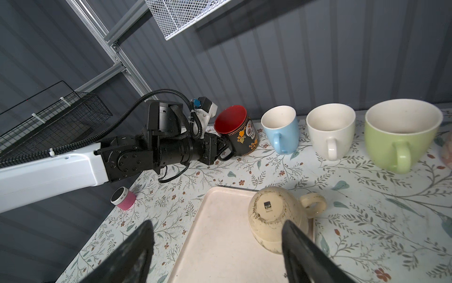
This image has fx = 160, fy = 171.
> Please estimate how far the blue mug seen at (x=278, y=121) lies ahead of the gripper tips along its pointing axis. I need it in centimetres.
Close to 33.6 centimeters.
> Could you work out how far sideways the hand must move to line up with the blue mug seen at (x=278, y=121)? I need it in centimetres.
15.5 centimeters right, more or less.
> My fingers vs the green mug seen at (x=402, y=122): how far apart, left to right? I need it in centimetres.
Looks like 32.9 centimeters right.
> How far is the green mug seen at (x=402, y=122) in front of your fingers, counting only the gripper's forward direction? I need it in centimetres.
Something like 20.8 centimeters.
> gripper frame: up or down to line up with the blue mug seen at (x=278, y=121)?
It's down in the gripper's frame.
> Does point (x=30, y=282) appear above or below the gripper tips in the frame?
In the frame, point (x=30, y=282) is below the gripper tips.
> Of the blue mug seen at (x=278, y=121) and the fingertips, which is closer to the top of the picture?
The blue mug seen at (x=278, y=121) is nearer the top of the picture than the fingertips.
